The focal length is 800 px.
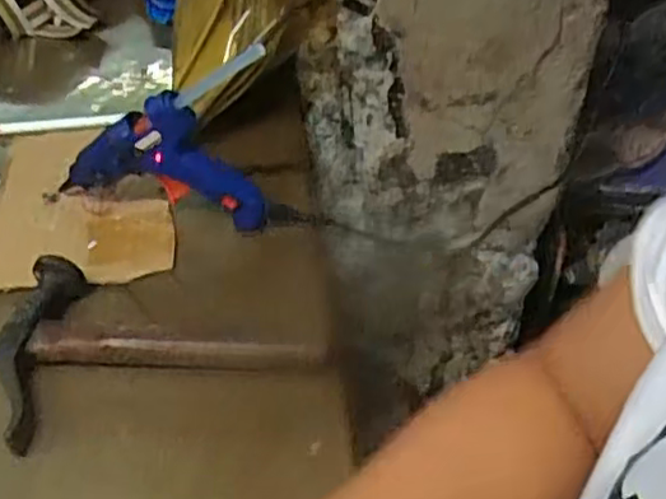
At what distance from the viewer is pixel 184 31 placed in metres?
0.631

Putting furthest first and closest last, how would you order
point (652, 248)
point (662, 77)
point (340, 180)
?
point (662, 77)
point (340, 180)
point (652, 248)

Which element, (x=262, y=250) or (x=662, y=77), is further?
(x=662, y=77)

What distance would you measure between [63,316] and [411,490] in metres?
0.242

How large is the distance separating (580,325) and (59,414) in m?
0.274

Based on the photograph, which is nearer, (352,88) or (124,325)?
(124,325)

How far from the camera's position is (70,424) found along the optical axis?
0.426 m

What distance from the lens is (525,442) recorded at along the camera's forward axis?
1.102 feet

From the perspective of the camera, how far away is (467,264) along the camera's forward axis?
718mm

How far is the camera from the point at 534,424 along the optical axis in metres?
0.341

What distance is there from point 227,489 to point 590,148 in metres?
0.558

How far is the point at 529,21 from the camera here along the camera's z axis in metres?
0.548

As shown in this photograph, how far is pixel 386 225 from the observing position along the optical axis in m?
0.670

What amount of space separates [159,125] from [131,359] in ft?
0.484

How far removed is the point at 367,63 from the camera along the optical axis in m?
0.577

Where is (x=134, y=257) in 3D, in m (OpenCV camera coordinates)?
(-0.130, 0.005, 0.514)

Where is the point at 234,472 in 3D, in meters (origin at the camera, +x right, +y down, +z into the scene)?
(-0.050, 0.114, 0.403)

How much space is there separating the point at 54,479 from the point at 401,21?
1.160ft

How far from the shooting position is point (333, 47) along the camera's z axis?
59.7 centimetres

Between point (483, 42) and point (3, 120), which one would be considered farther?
point (3, 120)

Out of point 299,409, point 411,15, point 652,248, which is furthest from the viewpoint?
point 411,15

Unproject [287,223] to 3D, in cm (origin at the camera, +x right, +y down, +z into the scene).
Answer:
(-3.1, -1.8, 54.0)

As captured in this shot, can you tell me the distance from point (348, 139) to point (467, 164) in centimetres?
10.0
